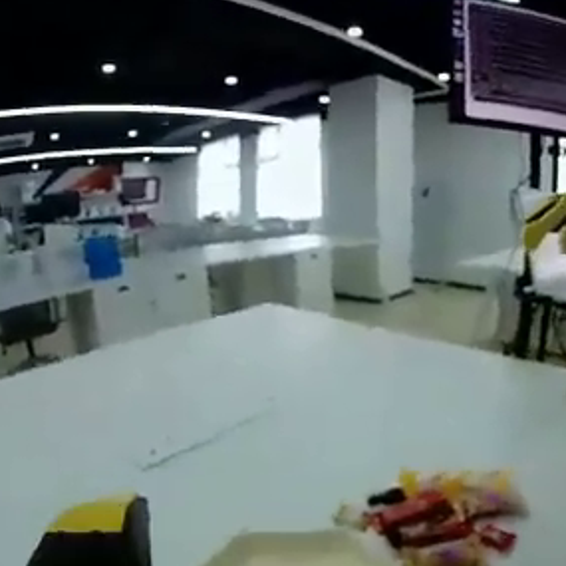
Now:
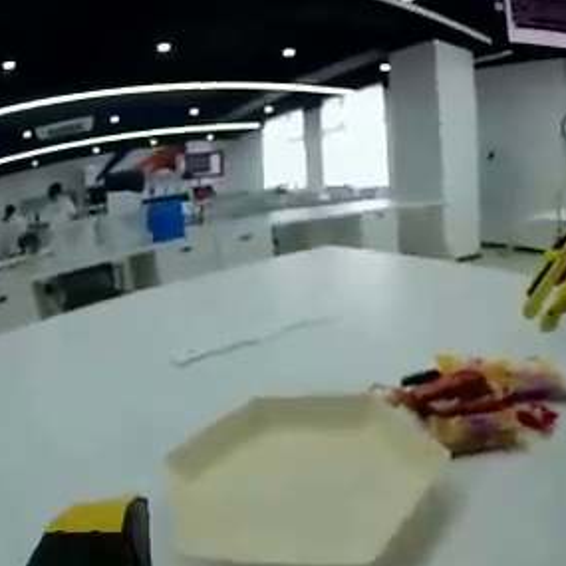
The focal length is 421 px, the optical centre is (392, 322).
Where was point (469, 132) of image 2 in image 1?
[405, 168]
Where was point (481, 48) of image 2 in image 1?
[422, 84]
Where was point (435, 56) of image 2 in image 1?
[377, 91]
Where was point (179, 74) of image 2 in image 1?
[122, 95]
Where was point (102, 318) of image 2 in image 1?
[48, 386]
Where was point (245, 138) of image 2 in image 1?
[181, 161]
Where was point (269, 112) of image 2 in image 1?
[206, 137]
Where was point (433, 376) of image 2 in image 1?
[399, 496]
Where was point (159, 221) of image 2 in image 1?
[96, 256]
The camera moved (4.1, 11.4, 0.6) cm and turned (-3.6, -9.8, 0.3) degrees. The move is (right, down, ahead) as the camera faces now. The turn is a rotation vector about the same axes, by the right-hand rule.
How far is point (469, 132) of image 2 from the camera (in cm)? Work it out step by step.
Same point in image 1: (405, 168)
Lens distortion: too large to triangulate
Estimated depth ≈ 453.7 cm
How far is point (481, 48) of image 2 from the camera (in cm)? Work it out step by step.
Same point in image 1: (422, 84)
Lens distortion: too large to triangulate
Estimated depth ≈ 430.9 cm
